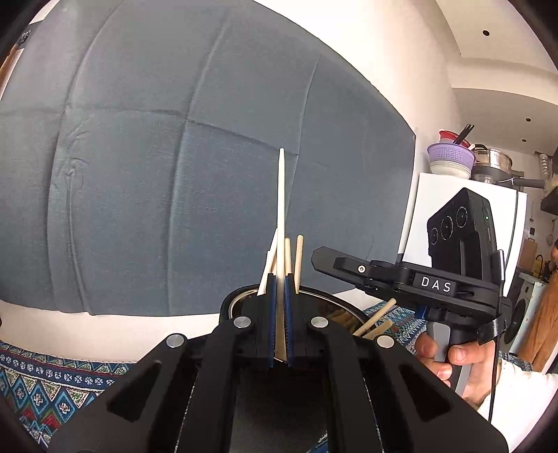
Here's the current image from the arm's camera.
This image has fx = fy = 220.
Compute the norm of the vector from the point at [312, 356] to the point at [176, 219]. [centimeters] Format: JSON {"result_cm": 27.3}
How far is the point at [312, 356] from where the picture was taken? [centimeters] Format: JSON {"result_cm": 6.5}
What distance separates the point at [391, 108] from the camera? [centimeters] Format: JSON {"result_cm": 54.9}
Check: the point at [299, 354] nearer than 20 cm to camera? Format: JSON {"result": true}
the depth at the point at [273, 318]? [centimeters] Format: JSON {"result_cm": 8.4}
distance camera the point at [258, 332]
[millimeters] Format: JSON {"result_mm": 76}
